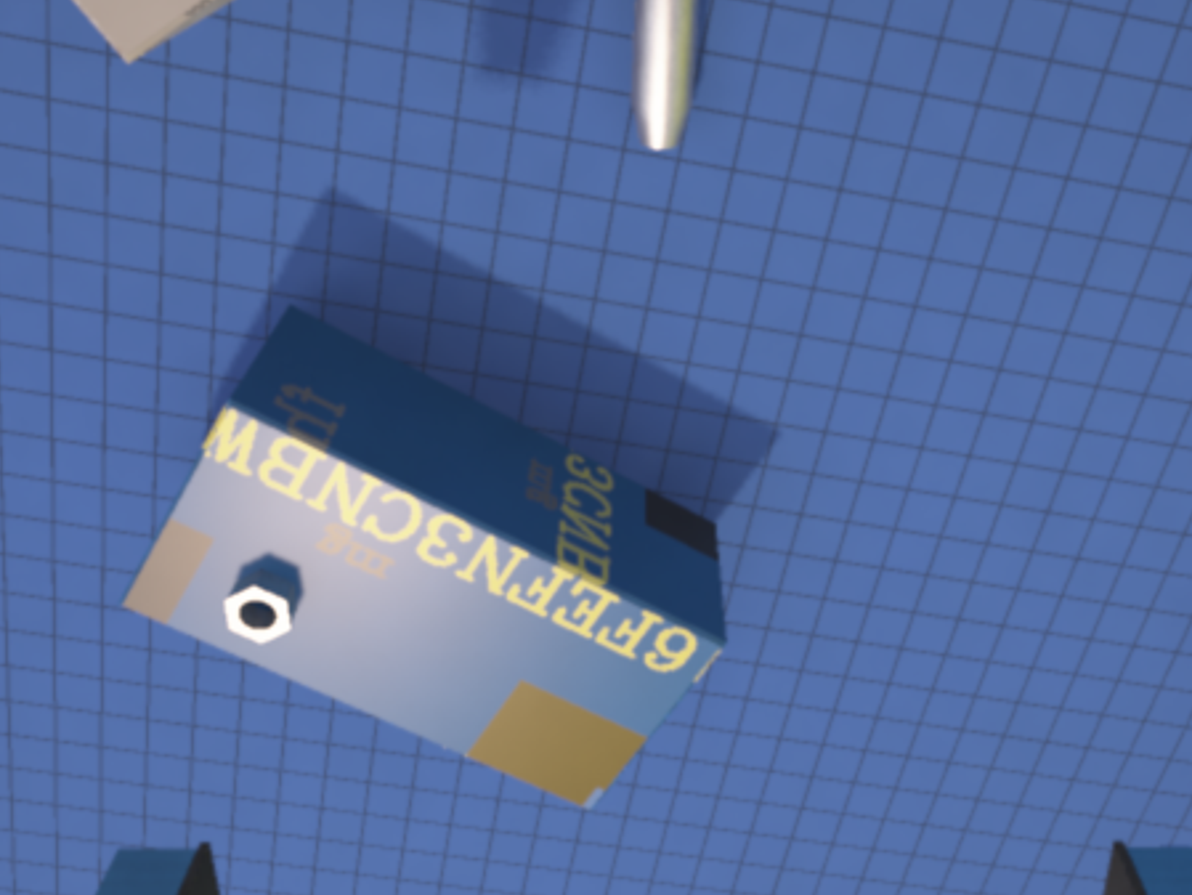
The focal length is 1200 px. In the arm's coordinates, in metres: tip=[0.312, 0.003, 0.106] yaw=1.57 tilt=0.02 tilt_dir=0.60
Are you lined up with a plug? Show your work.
Plug: at (665, 38)
Spot straight below the gripper: (654, 406)
Error right in the picture ~ 0.002 m
Error up in the picture ~ 0.072 m
Picture right, in the arm's axes = (cos(yaw), sin(yaw)) = (cos(1.57), sin(1.57)) = (0.001, 1.000)
Picture up, in the arm's axes = (-sin(yaw), cos(yaw)) = (-1.000, 0.001)
Move = error right * picture right + error up * picture up = 0.002 * (0.001, 1.000) + 0.072 * (-1.000, 0.001) = (-0.072, 0.002) m
Target = tip + move = (0.312, 0.003) + (-0.072, 0.002) = (0.240, 0.005) m
Distance to move = sqrt((-0.072)**2 + 0.002**2) = 0.072 m
Lined up (within 0.02 m)? 0.072 >= 0.02, so no
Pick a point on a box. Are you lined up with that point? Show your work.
Box: at (439, 564)
Spot straight below the gripper: (654, 406)
Error right in the picture ~ -0.035 m
Error up in the picture ~ -0.009 m
Picture right, in the arm's axes = (cos(yaw), sin(yaw)) = (cos(1.57), sin(1.57)) = (0.001, 1.000)
Picture up, in the arm's axes = (-sin(yaw), cos(yaw)) = (-1.000, 0.001)
Move = error right * picture right + error up * picture up = -0.035 * (0.001, 1.000) + (-0.009) * (-1.000, 0.001) = (0.009, -0.035) m
Target = tip + move = (0.312, 0.003) + (0.009, -0.035) = (0.321, -0.032) m
Distance to move = sqrt(0.009**2 + (-0.035)**2) = 0.036 m
Lined up (within 0.02 m)? 0.036 >= 0.02, so no
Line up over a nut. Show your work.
Nut: at (256, 617)
Spot straight below the gripper: (654, 406)
Error right in the picture ~ -0.066 m
Error up in the picture ~ -0.018 m
Picture right, in the arm's axes = (cos(yaw), sin(yaw)) = (cos(1.57), sin(1.57)) = (0.001, 1.000)
Picture up, in the arm's axes = (-sin(yaw), cos(yaw)) = (-1.000, 0.001)
Move = error right * picture right + error up * picture up = -0.066 * (0.001, 1.000) + (-0.018) * (-1.000, 0.001) = (0.018, -0.066) m
Target = tip + move = (0.312, 0.003) + (0.018, -0.066) = (0.330, -0.063) m
Distance to move = sqrt(0.018**2 + (-0.066)**2) = 0.068 m
Already lined up (within 0.02 m)? 0.068 >= 0.02, so no
